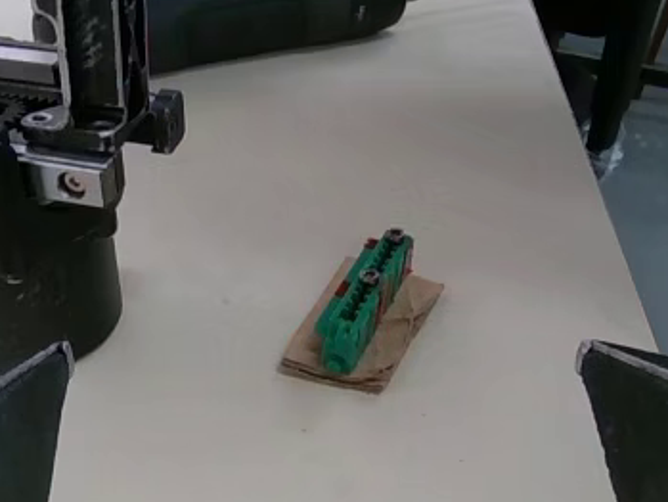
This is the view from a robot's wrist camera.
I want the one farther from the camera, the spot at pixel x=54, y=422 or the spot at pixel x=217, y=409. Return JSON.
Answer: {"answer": "spot at pixel x=217, y=409"}
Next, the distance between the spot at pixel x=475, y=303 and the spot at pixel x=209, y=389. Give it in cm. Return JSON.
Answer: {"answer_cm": 8.1}
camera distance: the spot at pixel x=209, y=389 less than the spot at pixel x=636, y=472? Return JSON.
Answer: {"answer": false}
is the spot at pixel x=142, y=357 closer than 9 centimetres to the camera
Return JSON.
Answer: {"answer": false}
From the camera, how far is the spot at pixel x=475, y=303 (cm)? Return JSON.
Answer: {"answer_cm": 21.7}
